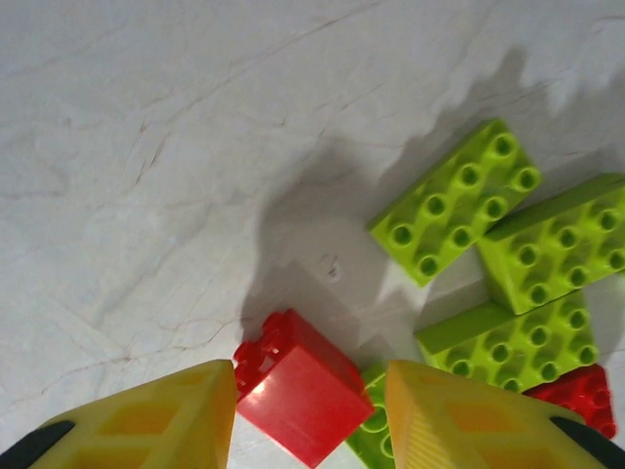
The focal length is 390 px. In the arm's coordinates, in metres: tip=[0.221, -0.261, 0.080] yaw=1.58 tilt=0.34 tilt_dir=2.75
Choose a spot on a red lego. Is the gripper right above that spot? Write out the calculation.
Red lego: pixel (304, 401)
Going straight down, the gripper lands at: (292, 319)
Error right in the picture ≈ 0.003 m
Error up in the picture ≈ -0.024 m
Picture right, in the arm's axes = (cos(yaw), sin(yaw)) = (cos(1.58), sin(1.58)) = (-0.009, 1.000)
Picture up, in the arm's axes = (-sin(yaw), cos(yaw)) = (-1.000, -0.009)
Move = error right * picture right + error up * picture up = 0.003 * (-0.009, 1.000) + (-0.024) * (-1.000, -0.009) = (0.024, 0.003) m
New position = tip + move = (0.221, -0.261) + (0.024, 0.003) = (0.245, -0.258) m
Distance to move = sqrt(0.024^2 + 0.003^2) = 0.024 m
Lined up (within 0.02 m)? 0.024 >= 0.02, so no
